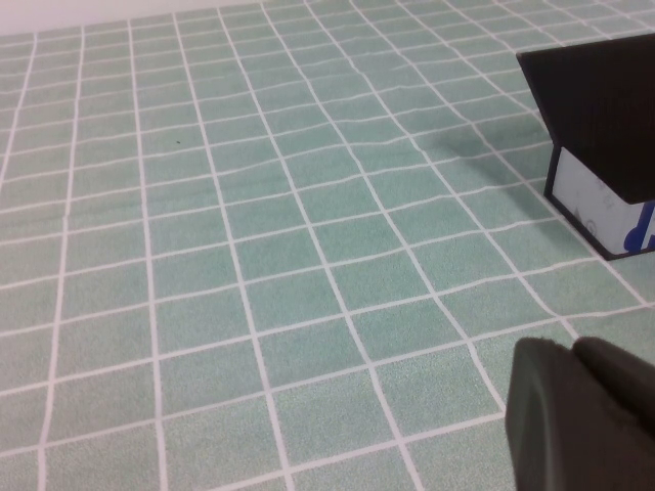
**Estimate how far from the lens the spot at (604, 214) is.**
34.3 cm

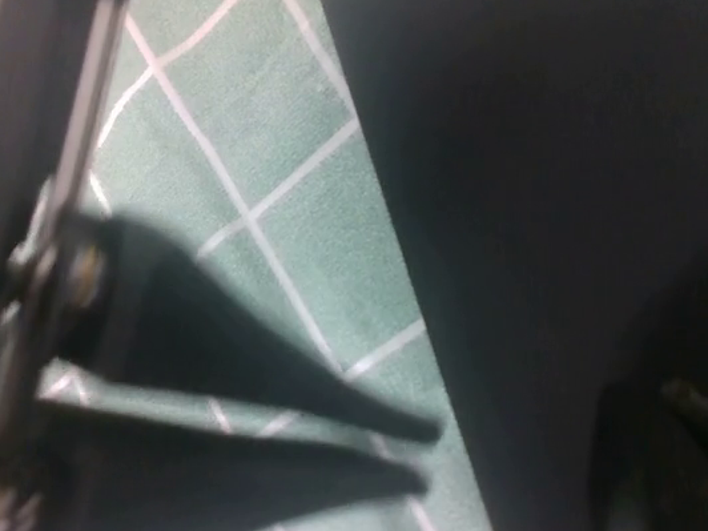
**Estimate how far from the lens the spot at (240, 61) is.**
21.4 cm

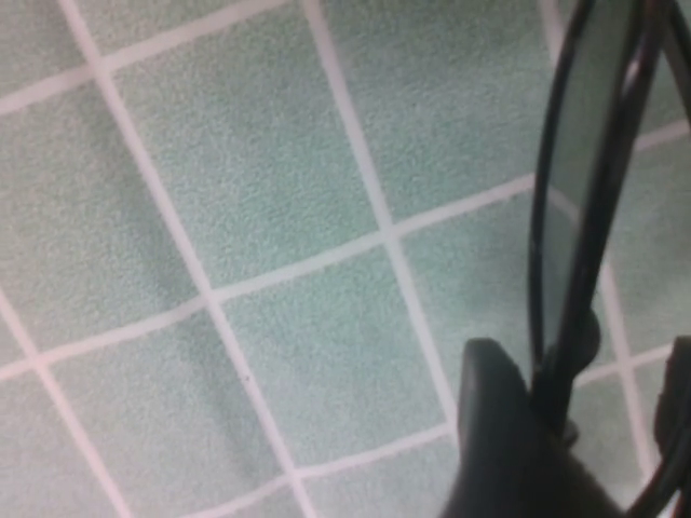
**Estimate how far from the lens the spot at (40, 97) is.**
12.1 cm

